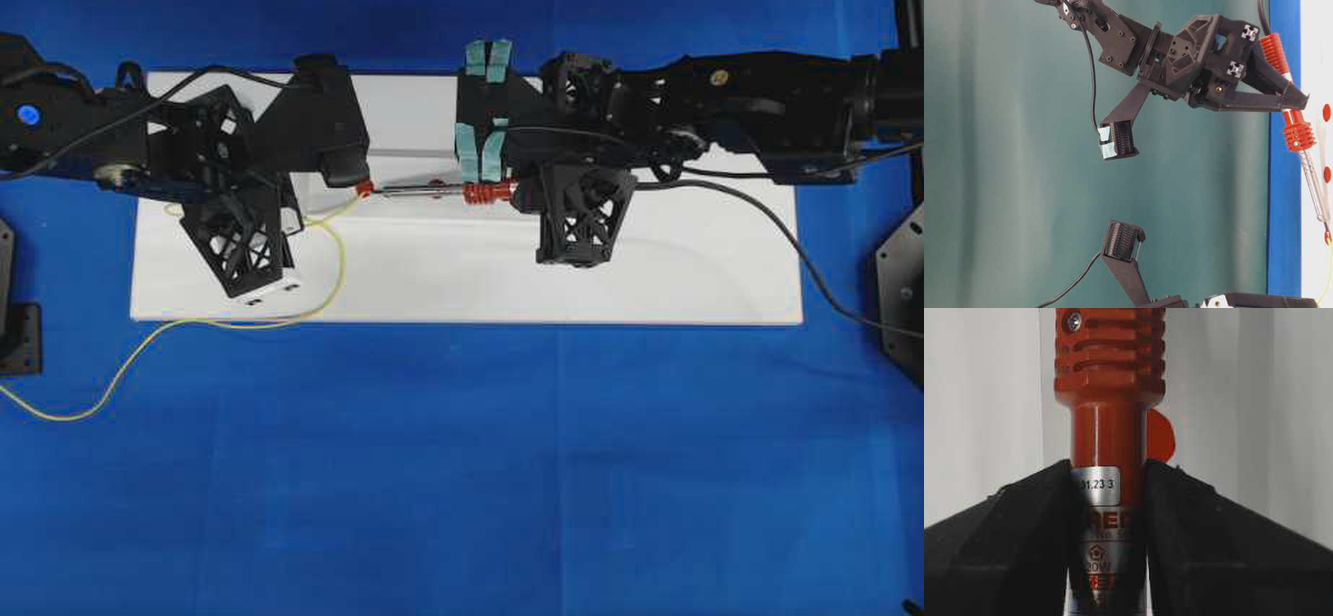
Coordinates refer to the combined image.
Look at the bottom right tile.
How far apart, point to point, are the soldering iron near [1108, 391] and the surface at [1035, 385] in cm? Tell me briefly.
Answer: About 7.0 cm apart.
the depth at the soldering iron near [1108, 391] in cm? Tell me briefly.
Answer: About 15.0 cm.
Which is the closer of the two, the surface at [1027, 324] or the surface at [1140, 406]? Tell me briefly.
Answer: the surface at [1140, 406]
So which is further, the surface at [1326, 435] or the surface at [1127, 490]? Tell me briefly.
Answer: I think the surface at [1326, 435].
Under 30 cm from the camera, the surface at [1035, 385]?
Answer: yes
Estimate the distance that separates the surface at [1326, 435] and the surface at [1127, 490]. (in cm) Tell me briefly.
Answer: My estimate is 9.3 cm.
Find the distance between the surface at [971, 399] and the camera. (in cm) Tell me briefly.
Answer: Somewhere near 21.6 cm.
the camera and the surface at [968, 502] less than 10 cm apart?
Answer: no
